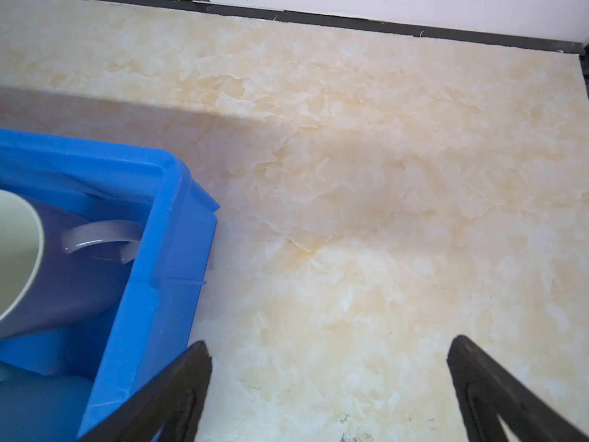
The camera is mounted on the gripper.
Q: What's the left-right and up-down distance between where the gripper is pointing and the blue bin at (102, 180)?
[A] 17 cm to the right; 2 cm up
[B] 17 cm to the left; 2 cm down
[C] 17 cm to the left; 2 cm up
[D] 17 cm to the right; 2 cm down
A: C
Q: How far is the blue bin at (102, 180) in front of your fingers, counting only the direction they point?
[A] 21 cm
[B] 12 cm
A: B
